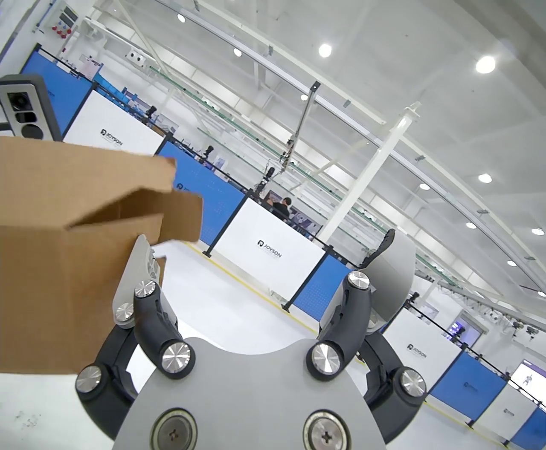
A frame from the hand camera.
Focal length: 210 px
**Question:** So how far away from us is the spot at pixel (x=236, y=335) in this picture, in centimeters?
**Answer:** 178.4 cm.

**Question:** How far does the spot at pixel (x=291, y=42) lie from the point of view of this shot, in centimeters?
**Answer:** 363.2 cm.

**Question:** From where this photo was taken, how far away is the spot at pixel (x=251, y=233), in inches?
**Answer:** 109.1 in.

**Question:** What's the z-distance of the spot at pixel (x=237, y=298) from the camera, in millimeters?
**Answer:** 2401 mm.

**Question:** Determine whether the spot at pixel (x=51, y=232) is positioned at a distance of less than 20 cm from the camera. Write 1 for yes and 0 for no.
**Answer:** 1

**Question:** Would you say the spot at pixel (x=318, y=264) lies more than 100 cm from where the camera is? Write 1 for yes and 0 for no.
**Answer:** 1

